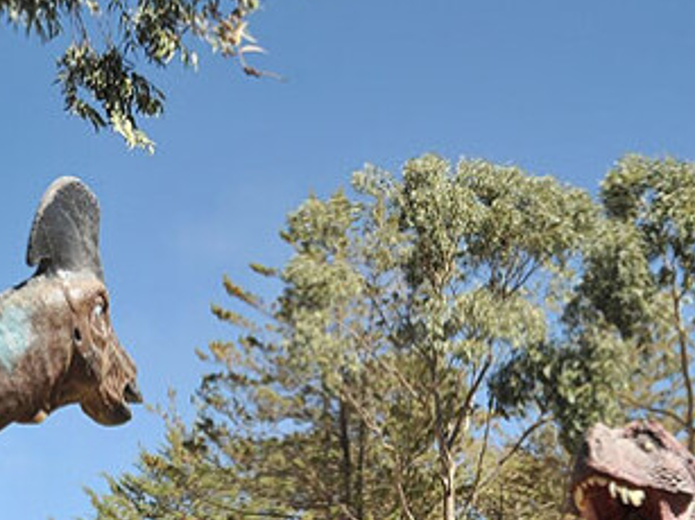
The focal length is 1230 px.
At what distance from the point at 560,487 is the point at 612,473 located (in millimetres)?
13275

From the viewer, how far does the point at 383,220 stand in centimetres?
1920

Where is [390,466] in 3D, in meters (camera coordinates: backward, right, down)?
(-20.47, 0.72, 3.48)

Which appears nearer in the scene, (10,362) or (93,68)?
(10,362)

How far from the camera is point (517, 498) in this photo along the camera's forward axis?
69.0 feet

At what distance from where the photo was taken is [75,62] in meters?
11.8

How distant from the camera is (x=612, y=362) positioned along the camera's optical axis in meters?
16.4

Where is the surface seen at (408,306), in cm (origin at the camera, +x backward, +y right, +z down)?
(-1823, 90, 70)

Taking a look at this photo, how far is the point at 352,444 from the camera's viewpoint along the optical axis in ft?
71.7

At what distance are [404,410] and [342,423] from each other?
121cm

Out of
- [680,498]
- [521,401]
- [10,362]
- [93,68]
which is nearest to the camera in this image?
[10,362]

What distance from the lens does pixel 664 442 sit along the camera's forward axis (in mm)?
7886

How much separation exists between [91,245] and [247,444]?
1490 centimetres

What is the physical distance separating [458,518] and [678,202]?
5368 millimetres

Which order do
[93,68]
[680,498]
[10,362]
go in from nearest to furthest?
[10,362] < [680,498] < [93,68]

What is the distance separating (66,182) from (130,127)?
4623 mm

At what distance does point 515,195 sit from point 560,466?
5492mm

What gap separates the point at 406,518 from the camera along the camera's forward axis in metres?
19.4

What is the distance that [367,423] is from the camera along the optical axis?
62.0 ft

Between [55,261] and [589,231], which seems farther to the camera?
[589,231]

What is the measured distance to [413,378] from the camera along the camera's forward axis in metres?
19.5

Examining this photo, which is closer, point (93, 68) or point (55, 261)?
point (55, 261)

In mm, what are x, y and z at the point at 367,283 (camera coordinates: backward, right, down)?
(-18778, 306, 371)
